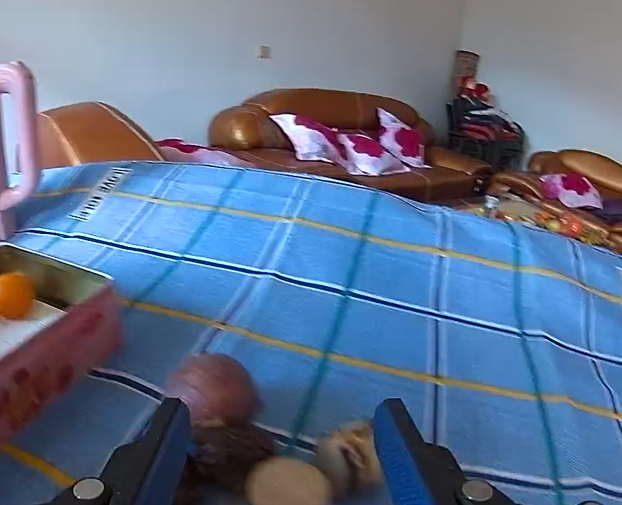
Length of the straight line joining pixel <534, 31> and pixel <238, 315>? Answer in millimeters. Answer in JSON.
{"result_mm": 4450}
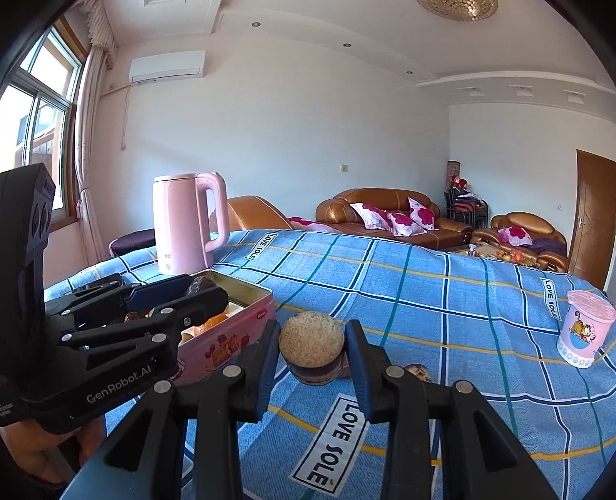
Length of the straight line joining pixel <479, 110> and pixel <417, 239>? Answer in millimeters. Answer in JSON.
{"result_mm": 3151}
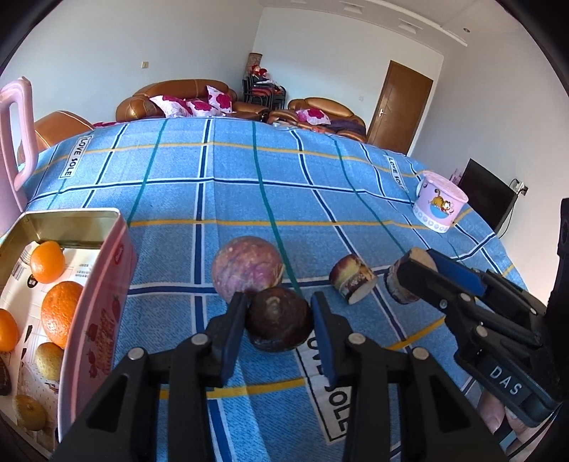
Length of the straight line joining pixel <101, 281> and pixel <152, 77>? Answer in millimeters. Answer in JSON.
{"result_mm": 2869}
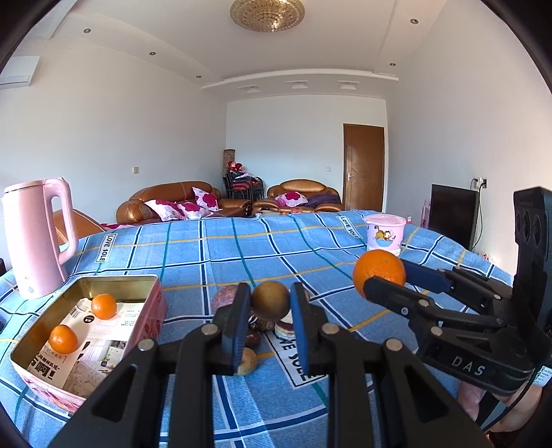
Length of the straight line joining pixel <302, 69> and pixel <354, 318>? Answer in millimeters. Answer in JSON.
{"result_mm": 3964}
